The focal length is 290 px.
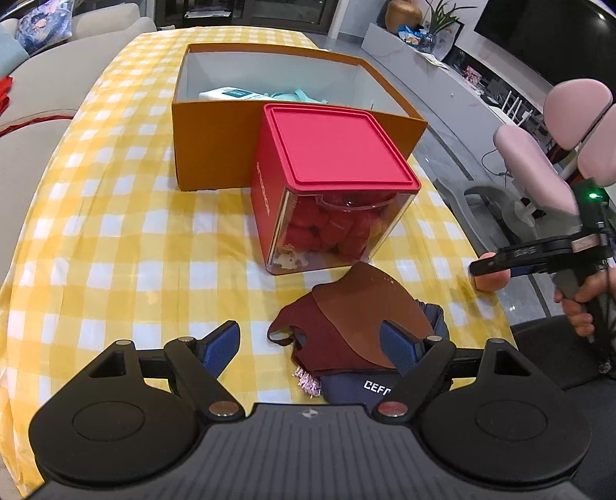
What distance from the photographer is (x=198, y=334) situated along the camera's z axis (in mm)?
228

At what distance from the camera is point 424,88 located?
1.63 metres

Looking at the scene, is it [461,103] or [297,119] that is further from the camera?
[461,103]

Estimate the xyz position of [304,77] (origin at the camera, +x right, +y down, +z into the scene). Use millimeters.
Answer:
(-7, -299, 414)

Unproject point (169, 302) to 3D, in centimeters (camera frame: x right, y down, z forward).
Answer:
(-12.5, 4.2, 23.5)

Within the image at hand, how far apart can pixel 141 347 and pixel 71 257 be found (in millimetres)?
132

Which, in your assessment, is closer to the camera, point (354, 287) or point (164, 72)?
point (354, 287)

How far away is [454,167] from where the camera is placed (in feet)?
4.16

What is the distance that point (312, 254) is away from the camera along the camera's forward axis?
26.8cm

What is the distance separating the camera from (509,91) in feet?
4.01

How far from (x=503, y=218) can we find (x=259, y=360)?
126.9 cm

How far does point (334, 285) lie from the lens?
268mm

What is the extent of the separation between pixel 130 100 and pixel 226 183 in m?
0.30

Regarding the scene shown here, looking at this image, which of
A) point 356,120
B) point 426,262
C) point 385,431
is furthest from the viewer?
point 426,262

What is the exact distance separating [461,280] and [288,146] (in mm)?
271

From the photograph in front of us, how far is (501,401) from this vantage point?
52 mm

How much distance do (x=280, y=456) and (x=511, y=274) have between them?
330 mm

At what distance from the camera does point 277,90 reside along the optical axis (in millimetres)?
423

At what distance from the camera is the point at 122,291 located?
0.745 ft

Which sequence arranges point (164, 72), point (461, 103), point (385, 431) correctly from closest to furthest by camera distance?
point (385, 431)
point (164, 72)
point (461, 103)

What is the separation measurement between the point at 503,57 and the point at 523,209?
1115mm

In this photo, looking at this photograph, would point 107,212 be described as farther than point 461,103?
No

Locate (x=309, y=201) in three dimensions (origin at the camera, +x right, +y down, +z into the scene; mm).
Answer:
(1, -39, 203)
